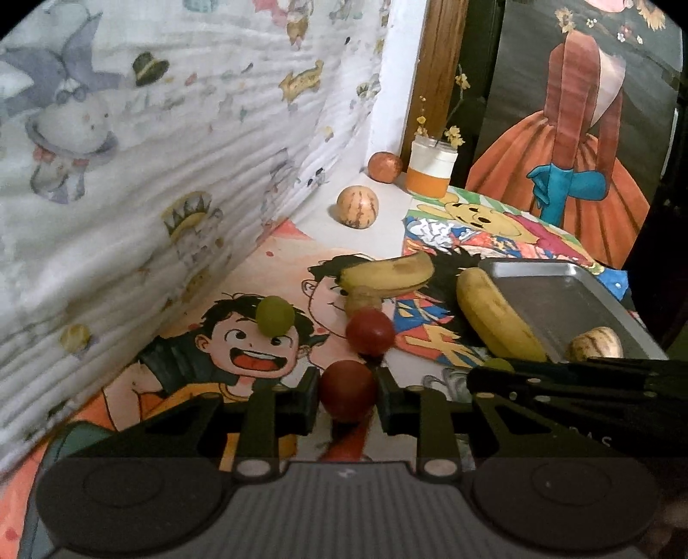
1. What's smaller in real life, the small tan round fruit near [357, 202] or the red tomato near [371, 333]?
The red tomato.
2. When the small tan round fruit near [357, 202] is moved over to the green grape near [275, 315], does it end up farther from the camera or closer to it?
Closer.
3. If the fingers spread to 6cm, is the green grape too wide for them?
No.
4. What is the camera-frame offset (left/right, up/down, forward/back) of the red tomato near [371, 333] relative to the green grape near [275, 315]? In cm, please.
Right: 6cm / down: 1cm / back: 0cm.
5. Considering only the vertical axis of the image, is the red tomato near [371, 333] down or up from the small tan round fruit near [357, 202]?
Down.
